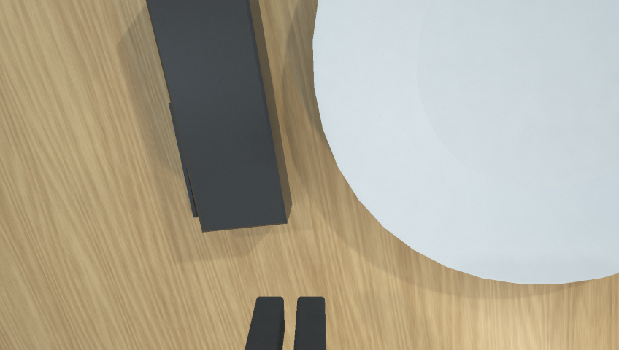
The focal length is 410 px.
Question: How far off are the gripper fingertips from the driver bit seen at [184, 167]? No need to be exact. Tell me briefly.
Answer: 5 inches in a straight line.

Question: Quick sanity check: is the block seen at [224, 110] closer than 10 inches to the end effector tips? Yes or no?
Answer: Yes

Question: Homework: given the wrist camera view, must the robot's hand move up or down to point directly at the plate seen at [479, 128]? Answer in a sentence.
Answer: Move the hand up.

